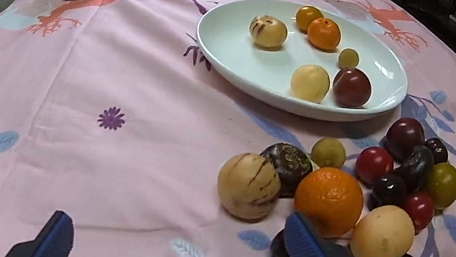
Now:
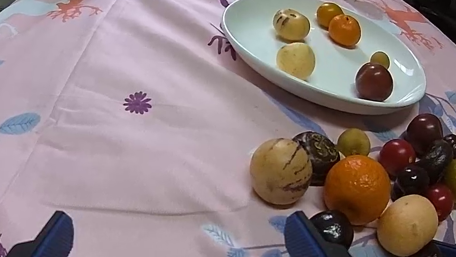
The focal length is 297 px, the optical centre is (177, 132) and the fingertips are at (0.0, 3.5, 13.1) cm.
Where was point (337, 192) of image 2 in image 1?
[306, 206]
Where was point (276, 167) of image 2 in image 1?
[240, 184]
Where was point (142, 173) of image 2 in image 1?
[114, 190]
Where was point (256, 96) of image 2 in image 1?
[229, 107]
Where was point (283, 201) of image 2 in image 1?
[252, 215]
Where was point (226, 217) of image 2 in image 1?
[194, 233]
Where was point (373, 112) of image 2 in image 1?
[350, 119]
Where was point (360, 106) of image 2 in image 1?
[336, 113]
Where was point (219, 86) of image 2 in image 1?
[192, 99]
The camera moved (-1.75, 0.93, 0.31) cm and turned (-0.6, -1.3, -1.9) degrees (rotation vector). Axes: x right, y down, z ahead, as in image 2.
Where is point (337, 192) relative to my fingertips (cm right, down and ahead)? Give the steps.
In image 1: (306, 206)
Lens distortion: too large to triangulate
Depth ≈ 15.8 cm
Right of the camera ≈ 9.7 cm
Down from the camera ≈ 3.6 cm
From the fingertips = (right, down, depth) - fingertips = (9.7, 3.6, 15.8) - (0.0, 3.5, 13.1) = (9.7, 0.1, 2.7) cm
Between the fingers? no
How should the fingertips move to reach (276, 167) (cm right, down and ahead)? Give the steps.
In image 1: (240, 184)
Lens distortion: small
With the camera's turn undone = (240, 184) rotated by (0.6, 1.3, 1.9) degrees = (245, 183)
Parallax in x = 245 - 276 = -31 px
Pixels from centre = 245 - 177 = 68 px
Depth = (focal length * move right - pixels from centre * move ahead) / parallax = (297 * (-1.75) - 68 * 0.31) / (-31) = (-519.75 - 21.08) / (-31) = -540.83 / (-31) = 17.4 cm
Right of the camera ≈ 6.1 cm
Down from the camera ≈ 2.1 cm
From the fingertips = (right, down, depth) - fingertips = (6.1, 2.1, 17.4) - (0.0, 3.5, 13.1) = (6.1, -1.4, 4.3) cm
Between the fingers? no
